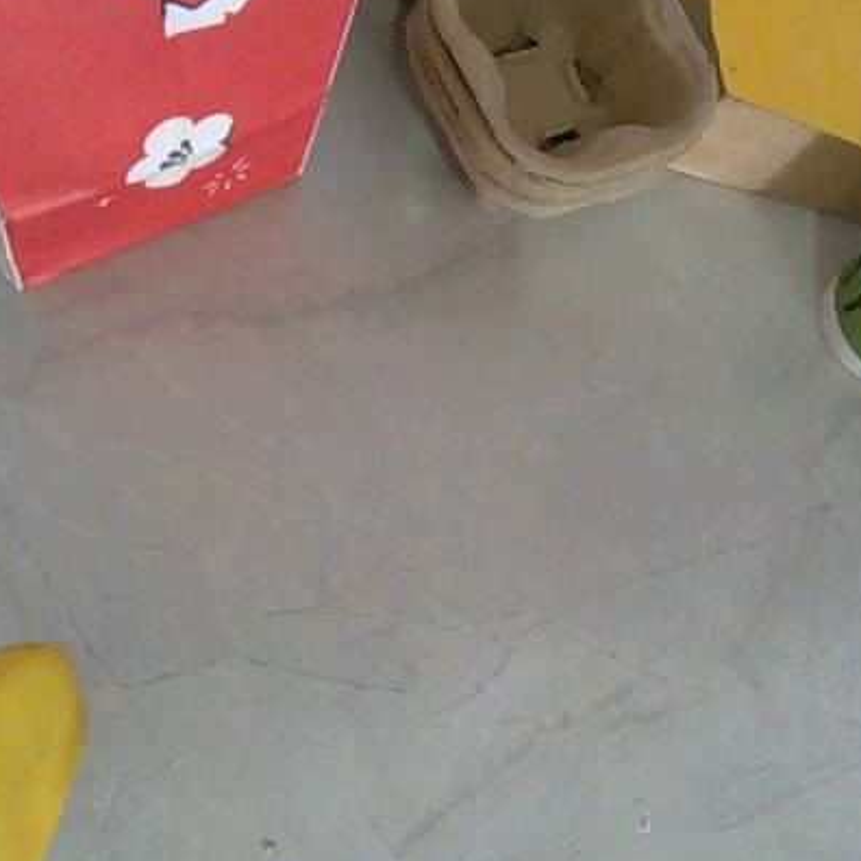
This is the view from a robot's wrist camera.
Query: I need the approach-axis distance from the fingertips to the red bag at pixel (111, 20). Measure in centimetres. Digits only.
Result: 14.4
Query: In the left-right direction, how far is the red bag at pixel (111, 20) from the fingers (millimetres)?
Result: 90 left
